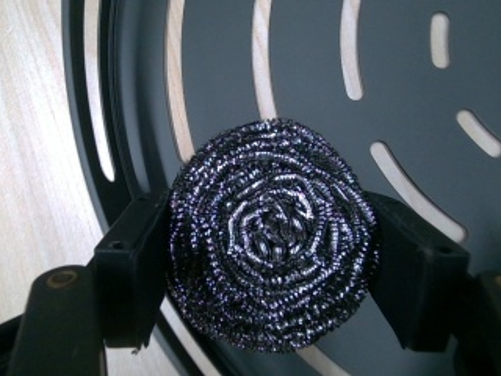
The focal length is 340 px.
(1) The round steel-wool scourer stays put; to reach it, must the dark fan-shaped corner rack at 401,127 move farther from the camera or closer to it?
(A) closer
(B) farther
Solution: A
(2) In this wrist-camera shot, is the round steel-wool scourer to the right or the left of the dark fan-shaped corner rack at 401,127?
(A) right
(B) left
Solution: B
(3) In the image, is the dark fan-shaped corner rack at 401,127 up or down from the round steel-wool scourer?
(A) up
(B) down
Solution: A
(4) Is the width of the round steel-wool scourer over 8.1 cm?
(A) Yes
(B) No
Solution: B
